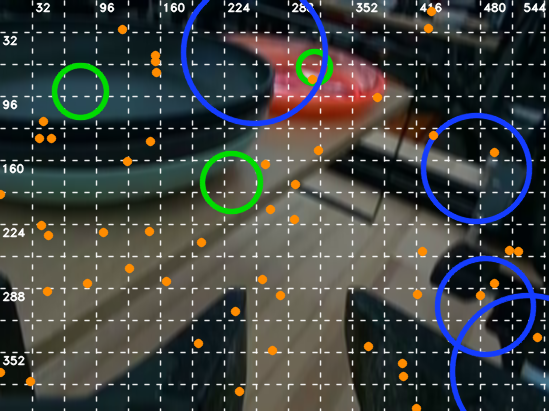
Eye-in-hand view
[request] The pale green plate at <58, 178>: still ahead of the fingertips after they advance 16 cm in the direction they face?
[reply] no
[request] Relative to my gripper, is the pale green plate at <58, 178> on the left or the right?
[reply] left
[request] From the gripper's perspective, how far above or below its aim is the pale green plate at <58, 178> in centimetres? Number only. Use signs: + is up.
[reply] 1.7
